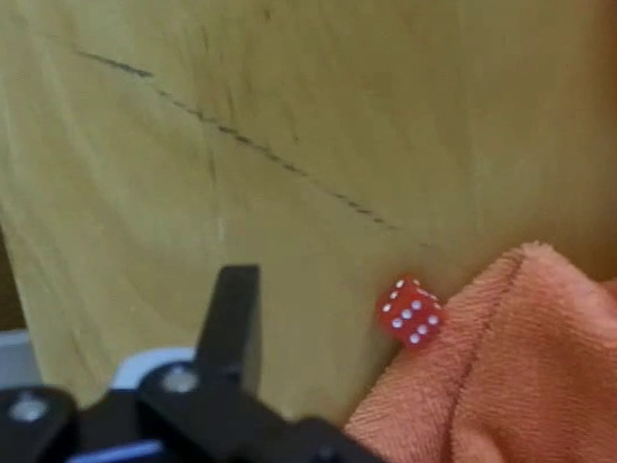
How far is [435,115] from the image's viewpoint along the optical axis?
247mm

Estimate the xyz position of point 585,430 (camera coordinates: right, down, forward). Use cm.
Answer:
(7.9, 5.7, 23.9)

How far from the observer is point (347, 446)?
94 millimetres

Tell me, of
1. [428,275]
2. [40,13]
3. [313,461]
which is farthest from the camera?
[428,275]

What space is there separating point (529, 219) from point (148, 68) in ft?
0.404

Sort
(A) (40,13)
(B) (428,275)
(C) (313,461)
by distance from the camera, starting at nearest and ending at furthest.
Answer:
1. (C) (313,461)
2. (A) (40,13)
3. (B) (428,275)

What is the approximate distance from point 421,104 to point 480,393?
3.45 inches

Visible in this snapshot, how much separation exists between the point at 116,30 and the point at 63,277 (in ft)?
0.257

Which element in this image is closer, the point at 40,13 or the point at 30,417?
the point at 30,417

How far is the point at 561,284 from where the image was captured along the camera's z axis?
9.32 inches

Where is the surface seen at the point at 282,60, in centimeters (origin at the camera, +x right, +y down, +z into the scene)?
(-0.8, -5.0, 24.3)

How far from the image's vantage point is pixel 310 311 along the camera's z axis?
26.6cm

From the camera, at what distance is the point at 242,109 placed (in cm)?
24.7

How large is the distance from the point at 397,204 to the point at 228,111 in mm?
58

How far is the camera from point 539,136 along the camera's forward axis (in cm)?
24.9

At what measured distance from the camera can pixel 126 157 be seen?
0.252 meters

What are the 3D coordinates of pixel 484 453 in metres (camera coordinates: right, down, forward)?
(0.053, 0.066, 0.252)

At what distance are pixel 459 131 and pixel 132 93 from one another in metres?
0.097

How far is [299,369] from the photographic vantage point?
27.2cm

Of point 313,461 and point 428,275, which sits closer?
point 313,461

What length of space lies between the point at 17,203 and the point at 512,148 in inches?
5.91

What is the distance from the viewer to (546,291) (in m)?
0.237
